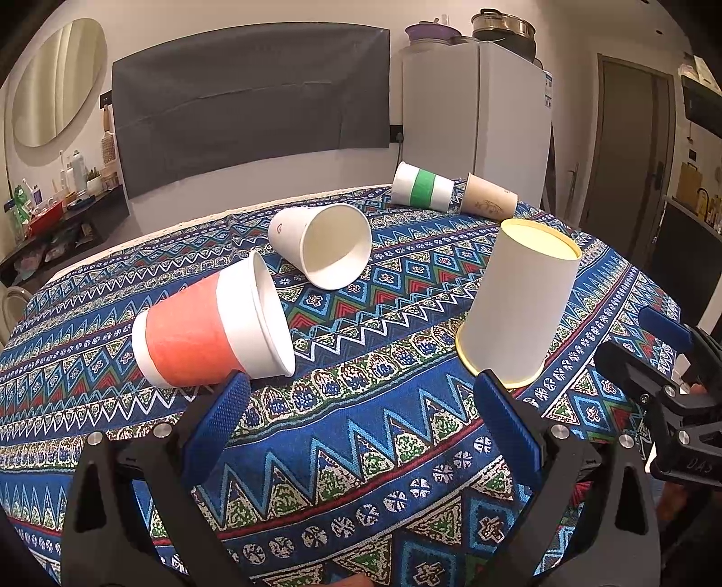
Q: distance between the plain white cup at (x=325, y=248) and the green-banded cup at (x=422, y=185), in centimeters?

Around 22.5 cm.

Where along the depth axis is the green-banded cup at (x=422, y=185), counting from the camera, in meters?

Around 0.394 m.

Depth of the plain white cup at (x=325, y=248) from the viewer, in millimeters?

Around 254 mm.

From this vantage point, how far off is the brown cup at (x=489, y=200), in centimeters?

Around 37.7 cm.

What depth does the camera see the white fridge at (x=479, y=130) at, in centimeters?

Around 76.2 cm.

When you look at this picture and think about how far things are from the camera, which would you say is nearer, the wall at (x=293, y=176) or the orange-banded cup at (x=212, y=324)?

The orange-banded cup.

